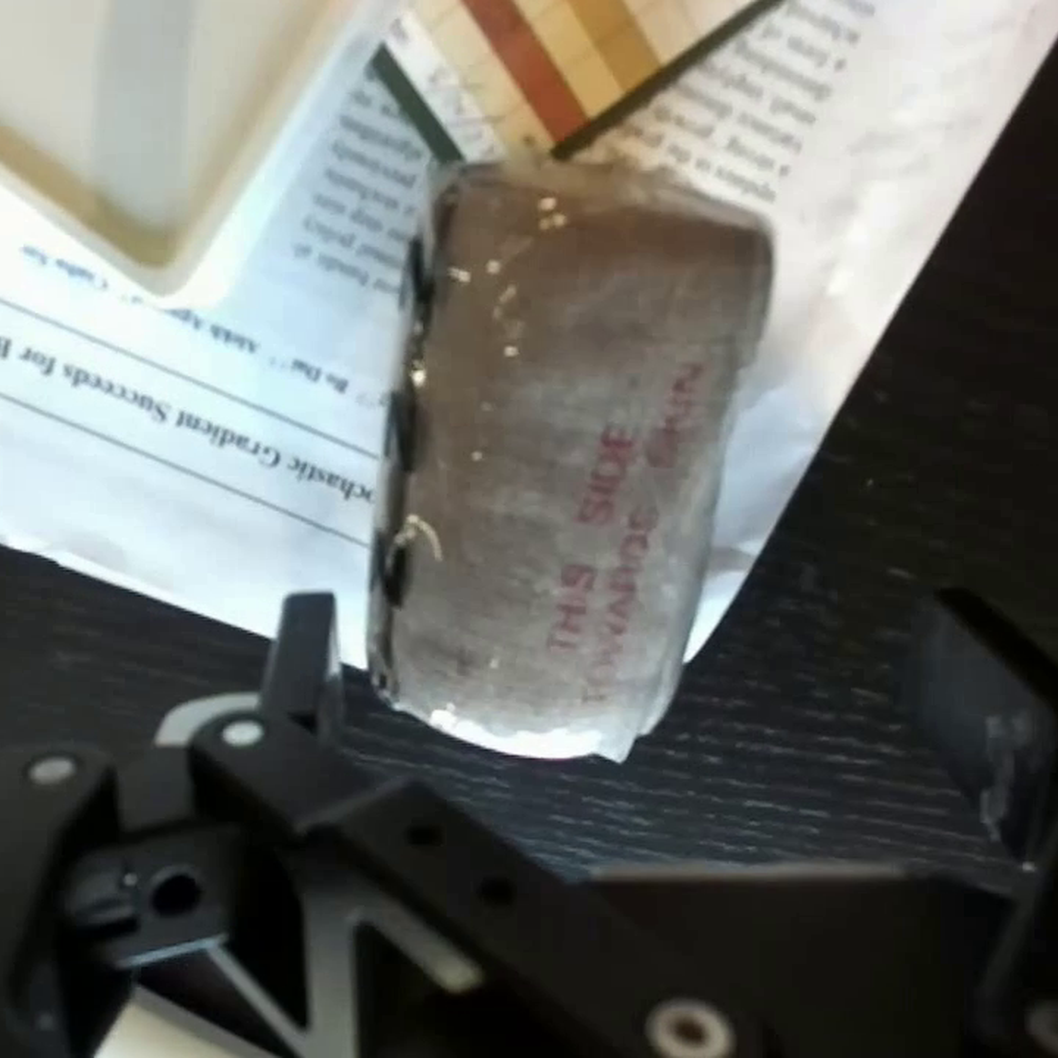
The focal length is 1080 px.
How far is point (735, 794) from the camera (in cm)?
21.7
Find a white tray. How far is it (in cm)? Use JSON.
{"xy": [276, 165], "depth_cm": 17.0}
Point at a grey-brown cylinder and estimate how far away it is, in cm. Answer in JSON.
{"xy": [569, 456], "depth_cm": 14.0}
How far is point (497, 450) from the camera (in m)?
0.14
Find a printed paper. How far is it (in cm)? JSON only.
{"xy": [174, 498], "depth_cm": 19.3}
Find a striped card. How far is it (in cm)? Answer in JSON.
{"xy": [534, 66], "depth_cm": 16.3}
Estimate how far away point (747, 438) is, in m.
0.19
